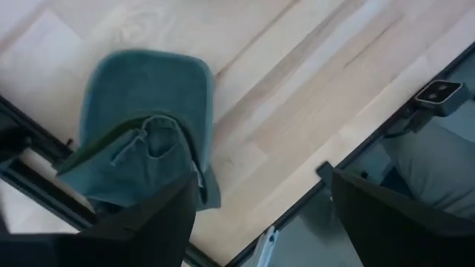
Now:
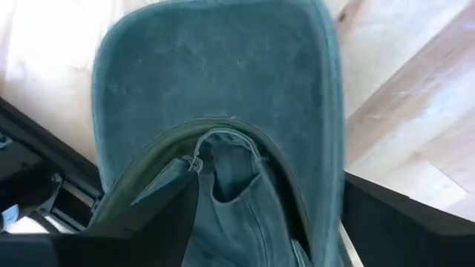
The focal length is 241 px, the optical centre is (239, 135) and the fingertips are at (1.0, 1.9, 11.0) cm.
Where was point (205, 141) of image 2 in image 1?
[148, 121]
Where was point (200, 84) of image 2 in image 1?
[149, 91]
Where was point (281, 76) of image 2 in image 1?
[190, 92]
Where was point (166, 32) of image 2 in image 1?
[136, 63]
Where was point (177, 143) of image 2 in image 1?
[129, 122]
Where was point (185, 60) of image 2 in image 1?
[143, 78]
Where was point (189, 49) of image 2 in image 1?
[146, 73]
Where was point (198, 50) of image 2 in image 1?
[151, 74]
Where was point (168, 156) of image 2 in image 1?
[123, 128]
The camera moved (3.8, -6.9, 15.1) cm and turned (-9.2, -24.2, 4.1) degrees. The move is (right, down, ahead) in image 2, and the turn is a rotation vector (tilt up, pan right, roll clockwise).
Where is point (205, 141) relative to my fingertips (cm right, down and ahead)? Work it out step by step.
In image 1: (148, 121)
Lens distortion: small
Without the rotation = (148, 121) rotated by (9.2, 24.2, -4.1) degrees = (251, 86)
Shift in y = 86 - 141 = -55 px
Pixels from centre = 86 - 135 = -49 px
Depth = (focal length * move down - pixels from centre * move ahead) / shift = (241 * (-6.9) - (-49) * 15.1) / (-55) = (-1662.9 - (-739.9)) / (-55) = -923 / (-55) = 16.8 cm
Right of the camera = (x - centre x) * depth / focal length = (205 - 239) * 16.8 / 241 = -2.4 cm
Down from the camera = (y - centre y) * depth / focal length = (141 - 135) * 16.8 / 241 = 0.4 cm
From the fingertips = (right, down, depth) - fingertips = (-2.4, 0.4, 16.8) - (1.0, 1.9, 11.0) = (-3.4, -1.5, 5.8) cm
If I closed now, would that point be between the fingertips? no
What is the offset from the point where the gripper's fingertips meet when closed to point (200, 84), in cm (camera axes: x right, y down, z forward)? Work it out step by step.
In image 1: (149, 91)
Lens distortion: small
Without the rotation = (149, 91) rotated by (9.2, 24.2, -4.1) degrees = (249, 56)
Shift in x = 249 - 200 = 49 px
Pixels from centre = 249 - 239 = 10 px
Depth = (focal length * move right - pixels from centre * move ahead) / shift = (241 * 3.8 - 10 * 15.1) / 49 = (915.8 - 151) / 49 = 764.8 / 49 = 15.6 cm
Right of the camera = (x - centre x) * depth / focal length = (200 - 239) * 15.6 / 241 = -2.5 cm
Down from the camera = (y - centre y) * depth / focal length = (84 - 135) * 15.6 / 241 = -3.3 cm
From the fingertips = (right, down, depth) - fingertips = (-2.5, -3.3, 15.6) - (1.0, 1.9, 11.0) = (-3.5, -5.2, 4.6) cm
If I closed now, would that point be between the fingertips? no
